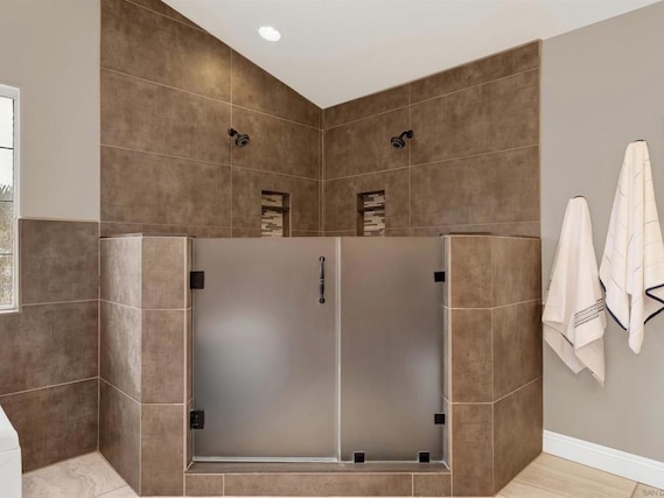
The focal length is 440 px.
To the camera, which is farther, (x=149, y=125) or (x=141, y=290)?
(x=149, y=125)

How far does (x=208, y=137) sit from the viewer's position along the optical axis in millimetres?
3124

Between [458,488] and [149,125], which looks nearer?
[458,488]

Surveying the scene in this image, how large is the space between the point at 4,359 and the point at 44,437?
51cm

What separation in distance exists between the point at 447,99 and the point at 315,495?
258 cm

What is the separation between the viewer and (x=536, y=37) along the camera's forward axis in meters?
2.61

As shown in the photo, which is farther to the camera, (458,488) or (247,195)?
(247,195)

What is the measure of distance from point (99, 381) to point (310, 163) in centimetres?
231

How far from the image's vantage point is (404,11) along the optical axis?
258cm

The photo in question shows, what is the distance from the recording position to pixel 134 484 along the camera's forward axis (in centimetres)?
217

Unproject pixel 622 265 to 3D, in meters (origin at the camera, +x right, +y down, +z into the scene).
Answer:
(1.45, 0.08, 2.19)

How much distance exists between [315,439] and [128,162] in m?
2.01

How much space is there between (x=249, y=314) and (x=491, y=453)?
1384 mm

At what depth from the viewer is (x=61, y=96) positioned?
2.50 m

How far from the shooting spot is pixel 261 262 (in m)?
2.26

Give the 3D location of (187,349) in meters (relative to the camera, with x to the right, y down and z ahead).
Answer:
(-0.72, 0.50, 2.17)

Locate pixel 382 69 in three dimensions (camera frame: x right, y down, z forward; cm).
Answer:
(37, -131, 319)

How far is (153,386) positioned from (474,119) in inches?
98.8

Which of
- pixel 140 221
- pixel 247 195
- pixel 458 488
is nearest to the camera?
pixel 458 488

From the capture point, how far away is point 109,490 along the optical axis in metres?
2.19

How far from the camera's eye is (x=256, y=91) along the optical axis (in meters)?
3.41

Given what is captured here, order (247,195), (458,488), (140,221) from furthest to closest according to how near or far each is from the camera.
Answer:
(247,195)
(140,221)
(458,488)

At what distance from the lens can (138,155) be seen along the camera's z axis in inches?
110
